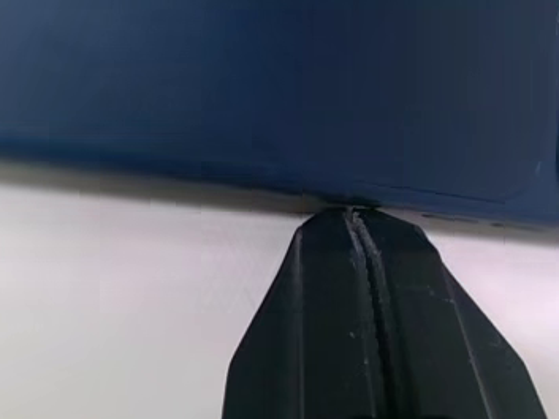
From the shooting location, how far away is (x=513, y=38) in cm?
9.7

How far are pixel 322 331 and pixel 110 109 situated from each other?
0.039 m

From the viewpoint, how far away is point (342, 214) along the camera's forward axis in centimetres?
8.6

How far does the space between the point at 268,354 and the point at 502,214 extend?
5.4 centimetres

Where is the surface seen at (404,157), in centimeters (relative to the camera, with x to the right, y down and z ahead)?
(1.8, -0.8, 9.1)

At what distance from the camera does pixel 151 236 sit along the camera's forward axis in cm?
9.0

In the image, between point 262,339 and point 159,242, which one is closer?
point 262,339

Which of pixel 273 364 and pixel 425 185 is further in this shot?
pixel 425 185

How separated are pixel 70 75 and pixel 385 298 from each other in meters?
0.047

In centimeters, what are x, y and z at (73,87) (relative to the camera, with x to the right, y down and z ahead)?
(-2.6, -1.5, 7.8)

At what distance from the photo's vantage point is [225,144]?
8.3 centimetres

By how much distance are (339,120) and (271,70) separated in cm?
1.2

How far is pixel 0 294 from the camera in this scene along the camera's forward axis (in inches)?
3.57

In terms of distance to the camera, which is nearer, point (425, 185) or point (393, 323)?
point (393, 323)

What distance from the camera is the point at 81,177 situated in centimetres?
8.7

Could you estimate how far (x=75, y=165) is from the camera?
3.16 inches

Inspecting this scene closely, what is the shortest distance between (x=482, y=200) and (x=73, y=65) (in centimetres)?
6.2

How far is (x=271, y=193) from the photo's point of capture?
0.300ft

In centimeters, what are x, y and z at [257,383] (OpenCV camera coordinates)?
(-0.2, 1.6, 5.9)

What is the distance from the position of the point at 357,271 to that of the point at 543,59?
5.3 centimetres

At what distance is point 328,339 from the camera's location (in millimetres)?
62
